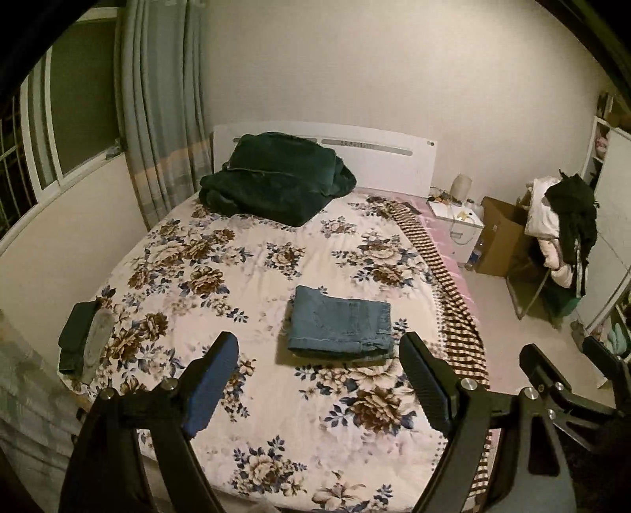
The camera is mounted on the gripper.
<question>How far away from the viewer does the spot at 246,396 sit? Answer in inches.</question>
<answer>I'd say 23.6 inches.</answer>
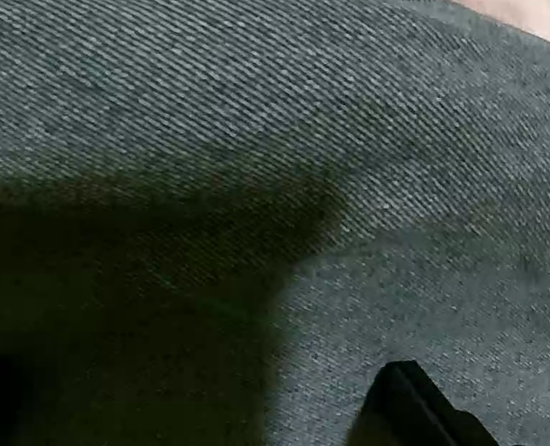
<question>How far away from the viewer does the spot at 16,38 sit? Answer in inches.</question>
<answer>I'd say 2.6 inches.</answer>
